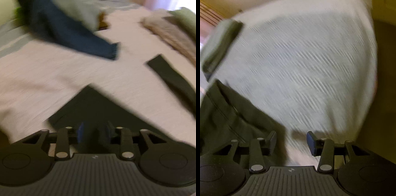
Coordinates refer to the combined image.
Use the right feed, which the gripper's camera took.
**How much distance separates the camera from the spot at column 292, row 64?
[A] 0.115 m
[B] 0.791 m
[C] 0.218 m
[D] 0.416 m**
[C]

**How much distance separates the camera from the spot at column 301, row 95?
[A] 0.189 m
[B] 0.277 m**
[A]

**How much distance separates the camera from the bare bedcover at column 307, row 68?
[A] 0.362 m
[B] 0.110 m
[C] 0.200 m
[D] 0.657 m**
[C]

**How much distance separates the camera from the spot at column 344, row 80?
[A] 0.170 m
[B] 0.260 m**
[A]

